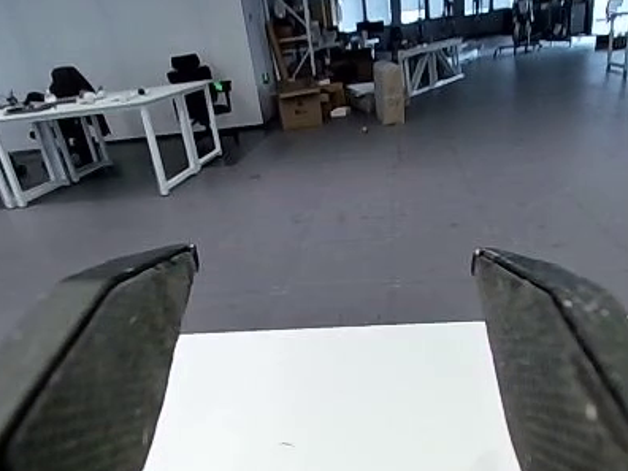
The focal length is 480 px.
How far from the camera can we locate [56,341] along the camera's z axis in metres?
0.063

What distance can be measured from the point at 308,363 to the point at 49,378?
1.261 ft

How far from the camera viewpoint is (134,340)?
7.7 cm

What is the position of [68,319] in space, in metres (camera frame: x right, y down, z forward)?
(-0.032, 0.011, 0.067)

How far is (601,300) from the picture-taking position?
65 millimetres

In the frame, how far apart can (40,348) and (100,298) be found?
0.010 m

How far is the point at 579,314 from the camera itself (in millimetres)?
63

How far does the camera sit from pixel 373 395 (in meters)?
0.381

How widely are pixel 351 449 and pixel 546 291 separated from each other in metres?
0.304

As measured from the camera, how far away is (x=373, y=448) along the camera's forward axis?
0.334 metres

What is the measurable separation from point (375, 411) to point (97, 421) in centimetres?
32.6

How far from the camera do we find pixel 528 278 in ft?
0.242

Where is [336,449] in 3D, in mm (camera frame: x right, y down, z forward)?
(17, 152, 339)

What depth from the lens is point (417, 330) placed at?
1.461 feet

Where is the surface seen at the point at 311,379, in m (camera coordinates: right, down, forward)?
(-0.002, 0.123, 0.409)

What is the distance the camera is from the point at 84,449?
6.4 cm
